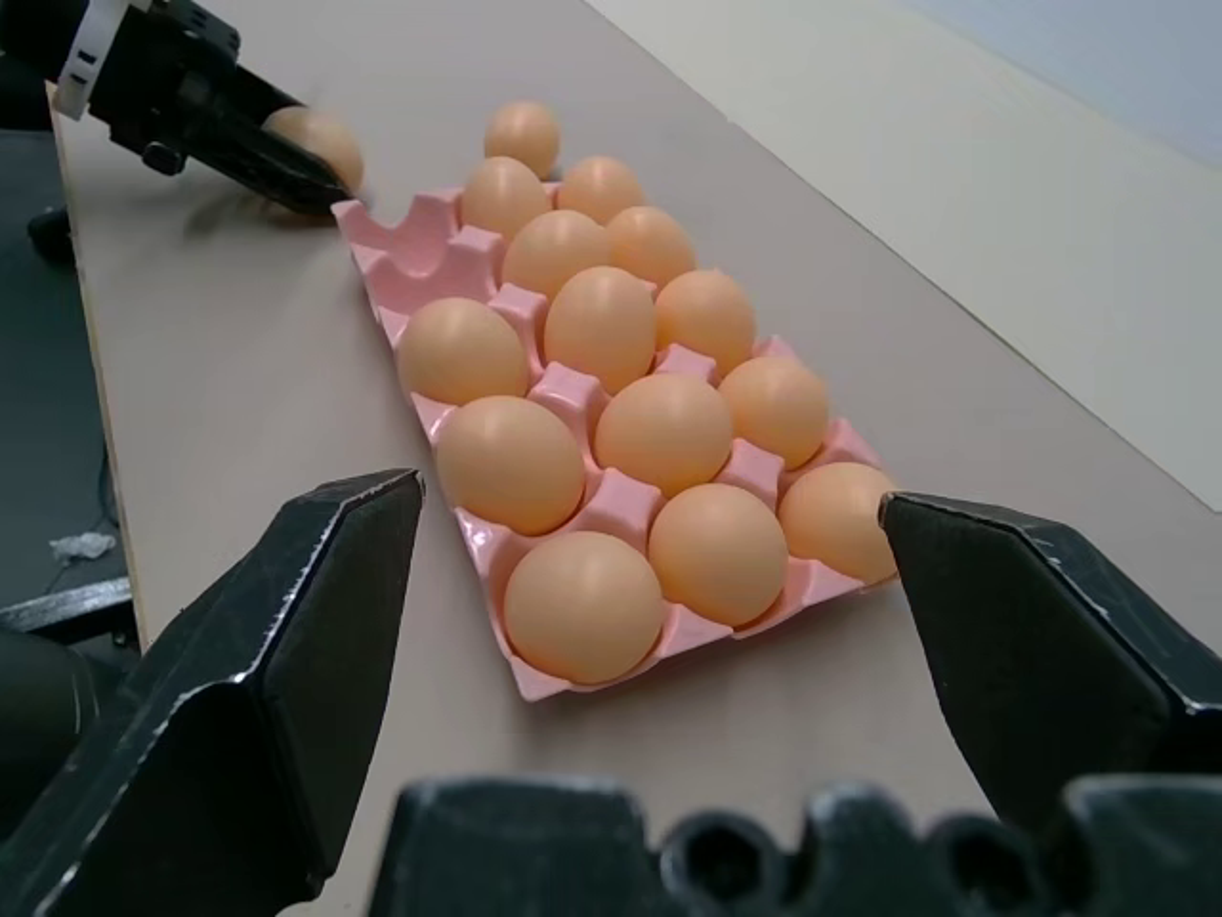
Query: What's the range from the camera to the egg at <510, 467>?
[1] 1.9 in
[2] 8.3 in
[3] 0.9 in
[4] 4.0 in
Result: [2]
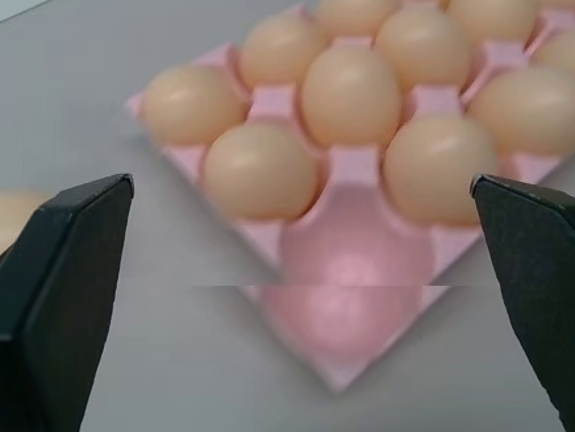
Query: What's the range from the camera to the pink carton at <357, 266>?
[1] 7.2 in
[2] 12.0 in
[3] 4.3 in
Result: [1]
